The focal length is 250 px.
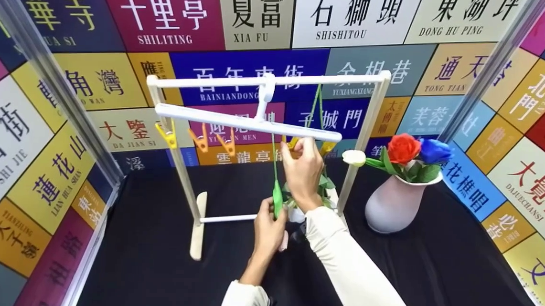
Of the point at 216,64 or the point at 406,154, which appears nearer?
the point at 406,154

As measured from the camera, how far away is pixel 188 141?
2.897 ft

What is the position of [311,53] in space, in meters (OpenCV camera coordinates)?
(0.104, -0.266, 0.681)

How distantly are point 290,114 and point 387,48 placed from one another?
1.082ft

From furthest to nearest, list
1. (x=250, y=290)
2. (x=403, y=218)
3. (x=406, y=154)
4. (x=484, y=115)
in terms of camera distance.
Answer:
(x=484, y=115), (x=403, y=218), (x=406, y=154), (x=250, y=290)

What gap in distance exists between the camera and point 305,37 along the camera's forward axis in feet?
2.115

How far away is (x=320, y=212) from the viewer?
450 millimetres

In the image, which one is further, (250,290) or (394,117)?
(394,117)

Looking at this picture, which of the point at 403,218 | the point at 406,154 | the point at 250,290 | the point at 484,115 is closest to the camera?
the point at 250,290

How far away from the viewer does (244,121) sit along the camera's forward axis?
1.606ft

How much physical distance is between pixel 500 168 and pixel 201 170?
37.99 inches

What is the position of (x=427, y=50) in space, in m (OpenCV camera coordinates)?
(0.438, -0.290, 0.725)

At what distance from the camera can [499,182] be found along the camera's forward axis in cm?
77.4

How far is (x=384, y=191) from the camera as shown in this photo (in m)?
0.645

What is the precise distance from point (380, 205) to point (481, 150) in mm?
457

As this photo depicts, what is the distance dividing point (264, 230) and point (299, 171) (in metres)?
0.149

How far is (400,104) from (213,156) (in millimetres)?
674

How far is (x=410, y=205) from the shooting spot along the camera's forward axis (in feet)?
2.096

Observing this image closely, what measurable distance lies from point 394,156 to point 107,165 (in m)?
0.893

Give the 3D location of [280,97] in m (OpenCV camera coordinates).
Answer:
(0.023, -0.170, 0.779)

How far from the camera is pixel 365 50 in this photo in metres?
0.702

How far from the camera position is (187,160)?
0.921 m

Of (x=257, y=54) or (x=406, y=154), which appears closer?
(x=406, y=154)
